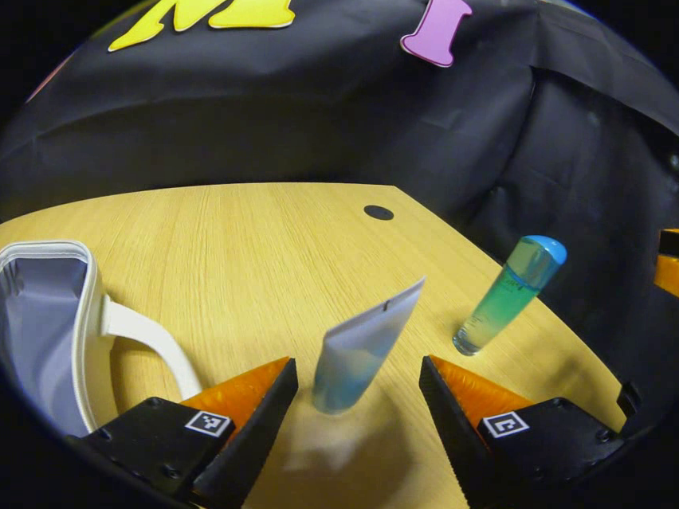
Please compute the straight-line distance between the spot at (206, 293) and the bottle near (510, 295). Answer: 0.26 meters
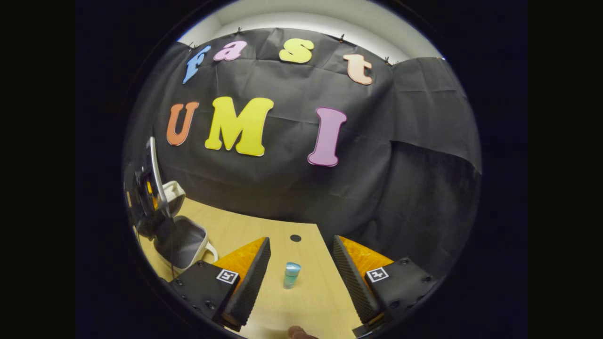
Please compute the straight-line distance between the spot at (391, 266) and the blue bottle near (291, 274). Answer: 0.35 meters
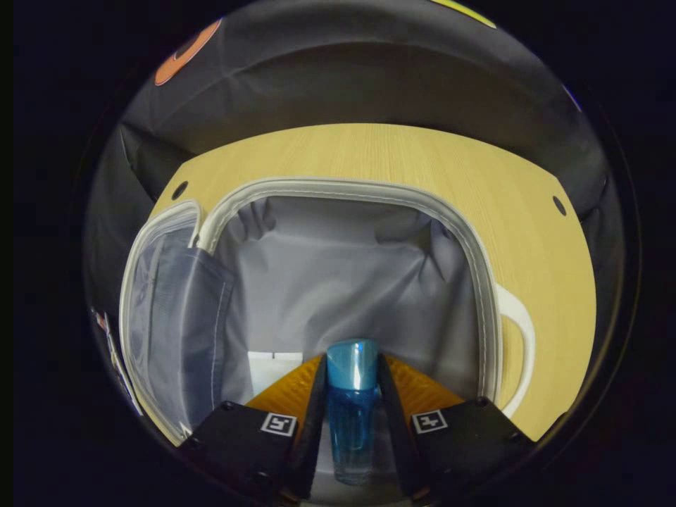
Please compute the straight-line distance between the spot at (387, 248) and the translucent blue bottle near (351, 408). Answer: 0.15 meters
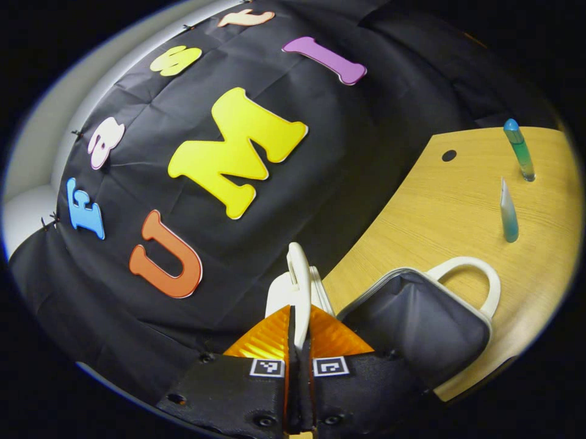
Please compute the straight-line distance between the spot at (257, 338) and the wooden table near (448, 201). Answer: 0.49 meters
